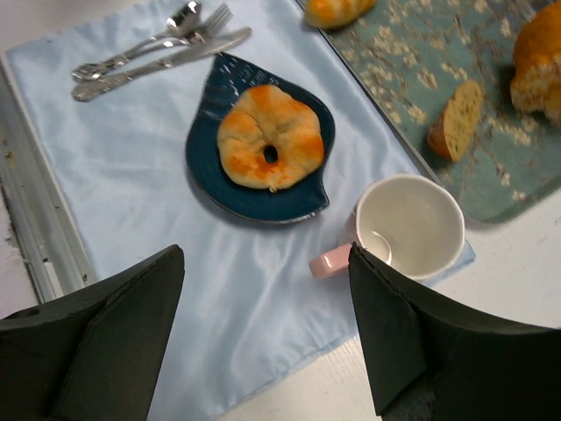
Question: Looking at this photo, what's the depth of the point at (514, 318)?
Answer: Somewhere near 13.6 in.

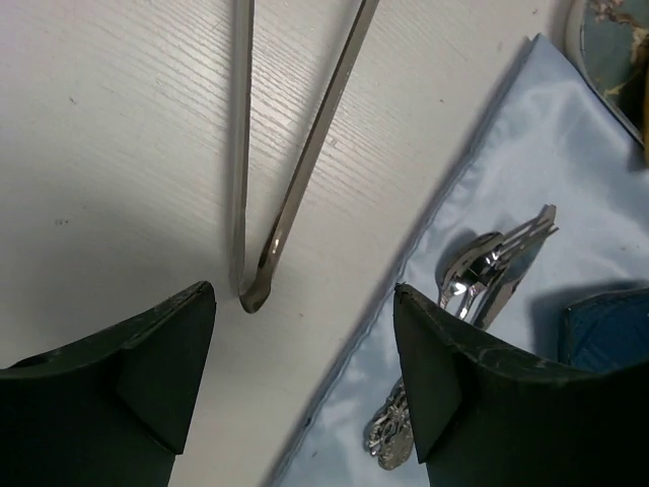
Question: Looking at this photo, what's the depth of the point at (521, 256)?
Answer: Somewhere near 11.3 in.

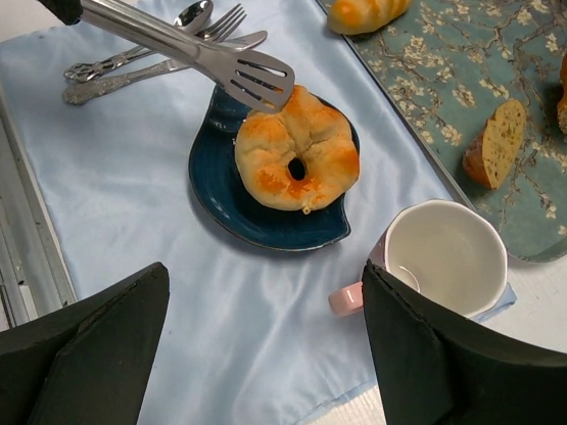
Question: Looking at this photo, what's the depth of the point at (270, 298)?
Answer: Somewhere near 13.6 in.

